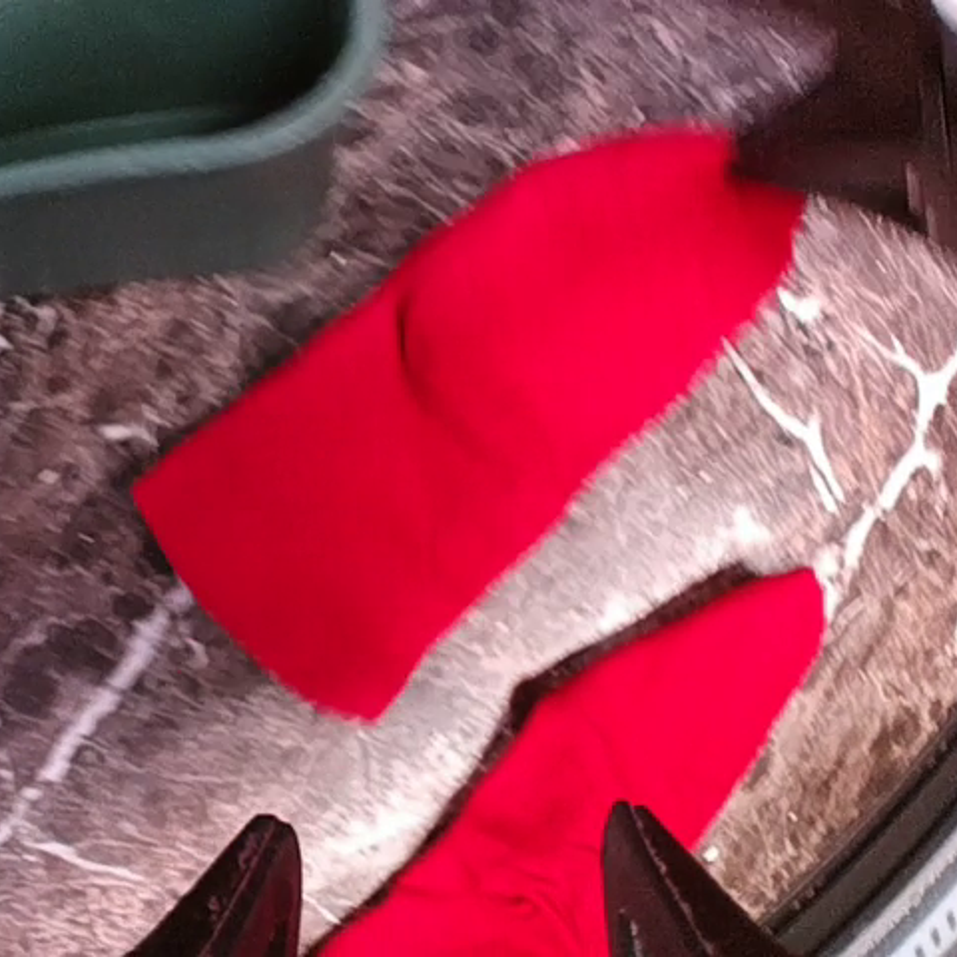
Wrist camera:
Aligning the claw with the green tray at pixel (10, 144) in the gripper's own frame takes 13.2 centimetres left and 11.2 centimetres up.
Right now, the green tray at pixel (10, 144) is 21.6 centimetres from the gripper tips.
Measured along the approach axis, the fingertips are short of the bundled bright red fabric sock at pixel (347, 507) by 9.5 centimetres.
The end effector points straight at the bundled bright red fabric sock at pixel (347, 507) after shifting 2.5 centimetres left and 0.7 centimetres up.
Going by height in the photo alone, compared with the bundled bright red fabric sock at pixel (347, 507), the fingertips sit lower.
